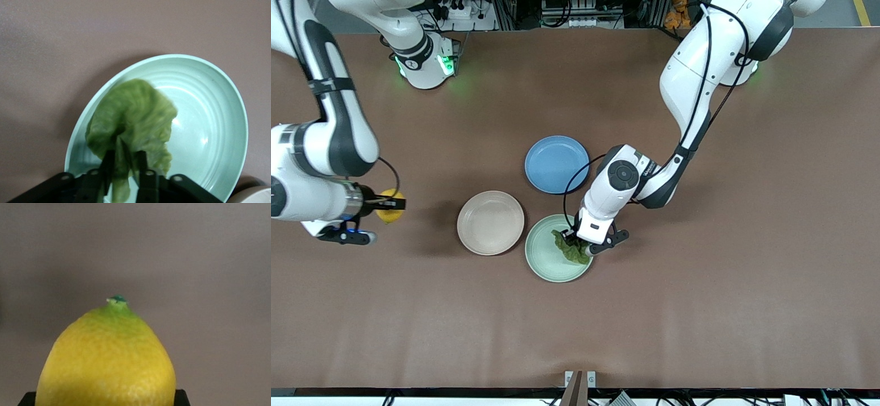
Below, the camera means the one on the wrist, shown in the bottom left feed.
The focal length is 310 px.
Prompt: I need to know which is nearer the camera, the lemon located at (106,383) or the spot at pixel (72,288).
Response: the lemon located at (106,383)

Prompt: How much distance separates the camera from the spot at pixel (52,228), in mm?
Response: 273 millimeters

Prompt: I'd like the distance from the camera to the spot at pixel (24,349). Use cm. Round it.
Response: 33 centimeters

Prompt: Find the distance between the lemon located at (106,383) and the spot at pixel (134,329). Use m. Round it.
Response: 0.03 meters

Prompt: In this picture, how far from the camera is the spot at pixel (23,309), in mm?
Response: 310 millimeters

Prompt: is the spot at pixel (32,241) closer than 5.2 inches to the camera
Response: no

